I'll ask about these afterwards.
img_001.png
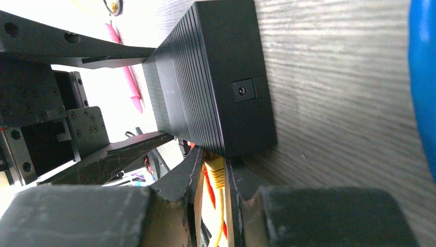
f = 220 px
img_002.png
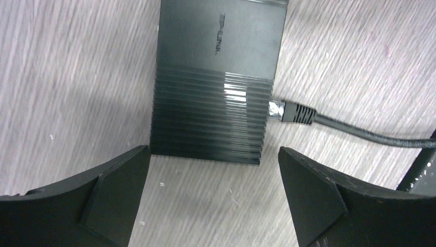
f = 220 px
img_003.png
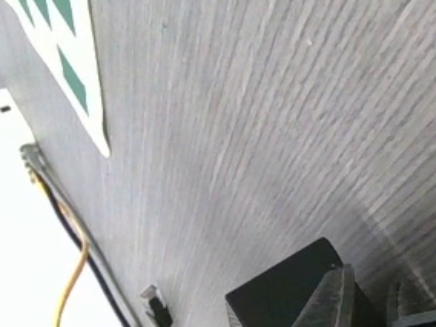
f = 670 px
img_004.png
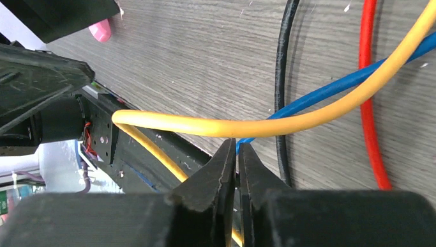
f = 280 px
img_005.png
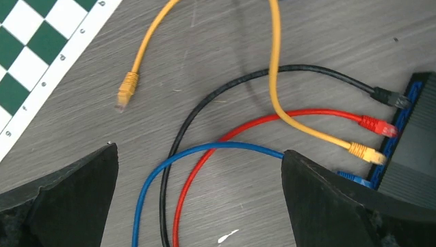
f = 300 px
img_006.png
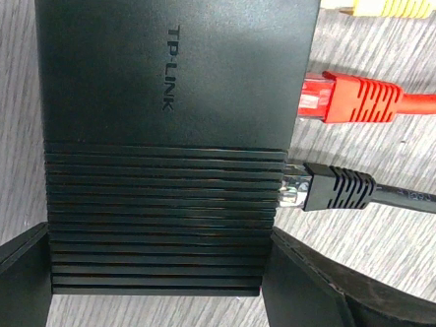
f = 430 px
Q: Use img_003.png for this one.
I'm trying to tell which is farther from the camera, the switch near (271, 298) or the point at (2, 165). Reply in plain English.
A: I think the point at (2, 165).
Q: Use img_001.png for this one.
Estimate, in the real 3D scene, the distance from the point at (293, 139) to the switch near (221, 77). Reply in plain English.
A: Just about 1.6 inches.
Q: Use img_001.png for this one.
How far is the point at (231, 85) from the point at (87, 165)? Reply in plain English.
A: Around 4.6 inches, point to point.
